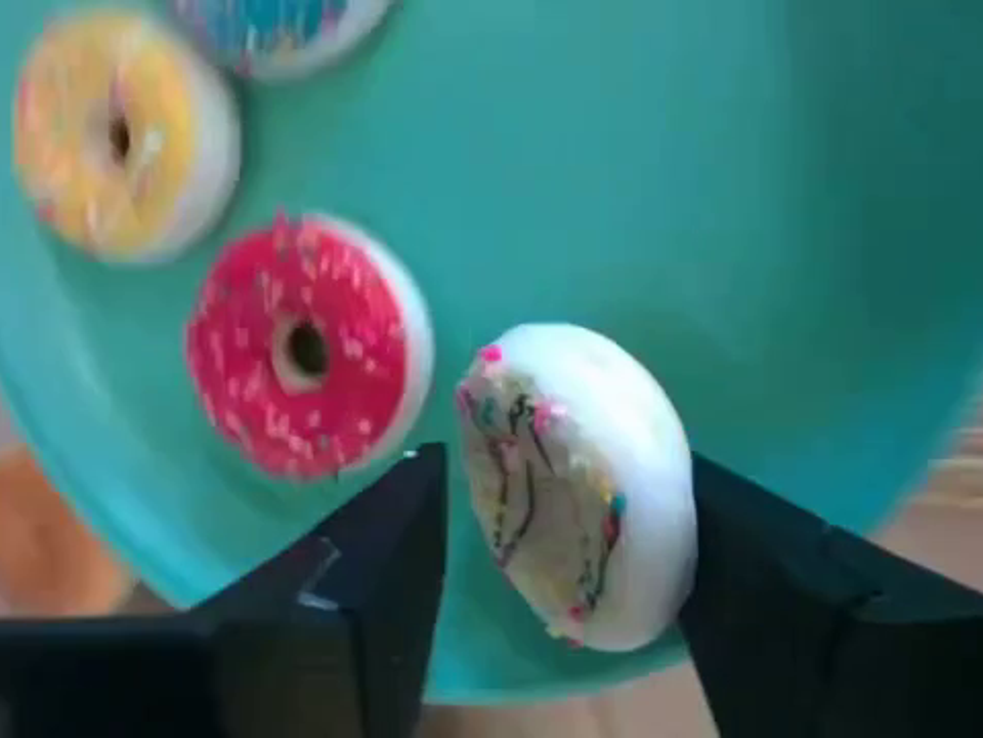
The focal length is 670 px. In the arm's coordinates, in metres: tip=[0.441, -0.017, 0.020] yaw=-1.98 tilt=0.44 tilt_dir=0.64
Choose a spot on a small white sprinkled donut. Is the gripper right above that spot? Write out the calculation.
Small white sprinkled donut: at (578, 482)
Spot straight below the gripper: (563, 483)
Error right in the picture ≈ 0.008 m
Error up in the picture ≈ 0.007 m
Picture right, in the arm's axes = (cos(yaw), sin(yaw)) = (cos(-1.98), sin(-1.98)) = (-0.398, -0.917)
Picture up, in the arm's axes = (-sin(yaw), cos(yaw)) = (0.917, -0.398)
Move = error right * picture right + error up * picture up = 0.008 * (-0.398, -0.917) + 0.007 * (0.917, -0.398) = (0.003, -0.010) m
New position = tip + move = (0.441, -0.017) + (0.003, -0.010) = (0.444, -0.027) m
Distance to move = sqrt(0.003^2 + (-0.010)^2) = 0.010 m
Lined up (within 0.02 m)? 0.010 < 0.02, so yes
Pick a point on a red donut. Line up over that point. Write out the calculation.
Red donut: at (302, 351)
Spot straight below the gripper: (563, 483)
Error right in the picture ≈ -0.054 m
Error up in the picture ≈ 0.018 m
Picture right, in the arm's axes = (cos(yaw), sin(yaw)) = (cos(-1.98), sin(-1.98)) = (-0.398, -0.917)
Picture up, in the arm's axes = (-sin(yaw), cos(yaw)) = (0.917, -0.398)
Move = error right * picture right + error up * picture up = -0.054 * (-0.398, -0.917) + 0.018 * (0.917, -0.398) = (0.038, 0.042) m
New position = tip + move = (0.441, -0.017) + (0.038, 0.042) = (0.479, 0.025) m
Distance to move = sqrt(0.038^2 + 0.042^2) = 0.057 m
Lined up already (within 0.02 m)? 0.057 >= 0.02, so no
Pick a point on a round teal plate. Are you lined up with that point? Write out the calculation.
Round teal plate: at (809, 244)
Spot straight below the gripper: (563, 483)
Error right in the picture ≈ 0.035 m
Error up in the picture ≈ 0.038 m
Picture right, in the arm's axes = (cos(yaw), sin(yaw)) = (cos(-1.98), sin(-1.98)) = (-0.398, -0.917)
Picture up, in the arm's axes = (-sin(yaw), cos(yaw)) = (0.917, -0.398)
Move = error right * picture right + error up * picture up = 0.035 * (-0.398, -0.917) + 0.038 * (0.917, -0.398) = (0.021, -0.047) m
New position = tip + move = (0.441, -0.017) + (0.021, -0.047) = (0.462, -0.064) m
Distance to move = sqrt(0.021^2 + (-0.047)^2) = 0.051 m
Lined up (within 0.02 m)? 0.051 >= 0.02, so no
